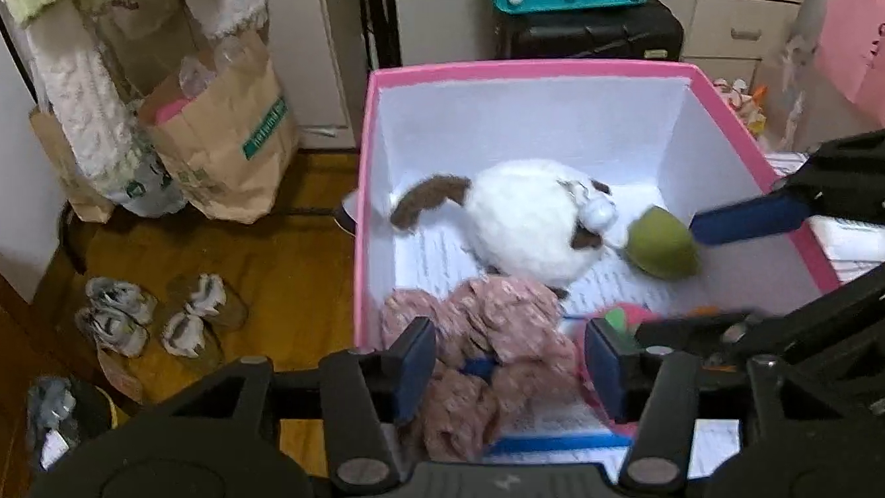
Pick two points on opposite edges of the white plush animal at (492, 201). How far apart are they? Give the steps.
Actual span ≈ 10.8 cm
Edge pixels: (432, 176), (603, 248)
Span in the image = sqrt((603 - 432)^2 + (248 - 176)^2) = 186 px
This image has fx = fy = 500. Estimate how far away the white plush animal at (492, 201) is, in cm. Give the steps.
Distance from the camera = focal length * actual span / span in the image = 500 * 10.8 / 186 = 29.0 cm
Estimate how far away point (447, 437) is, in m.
0.20
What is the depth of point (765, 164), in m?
0.24
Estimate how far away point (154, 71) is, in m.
0.98
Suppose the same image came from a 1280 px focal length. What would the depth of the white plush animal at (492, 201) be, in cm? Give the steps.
Distance from the camera = focal length * actual span / span in the image = 1280 * 10.8 / 186 = 74.3 cm
